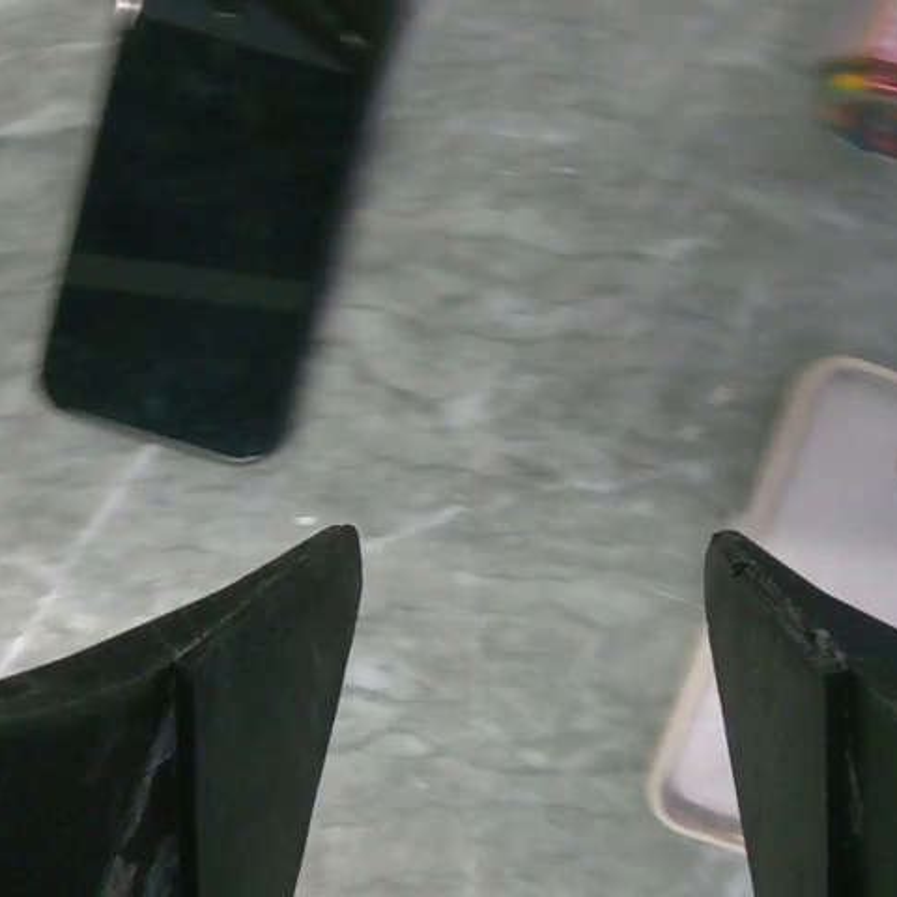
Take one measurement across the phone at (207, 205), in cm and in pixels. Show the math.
Real span: about 7.2 cm
Opposite edges: (87, 175), (337, 238)
Span in the image = sqrt((337 - 87)^2 + (238 - 175)^2) = 258 px
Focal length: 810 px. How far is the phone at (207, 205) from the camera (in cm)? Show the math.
Distance = focal length * real span / span in the image = 810 * 7.2 / 258 = 22.6 cm
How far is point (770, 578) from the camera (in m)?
0.11
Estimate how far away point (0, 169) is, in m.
0.23
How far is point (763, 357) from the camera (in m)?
0.24
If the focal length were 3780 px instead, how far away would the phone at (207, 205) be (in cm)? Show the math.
Distance = focal length * real span / span in the image = 3780 * 7.2 / 258 = 105.5 cm
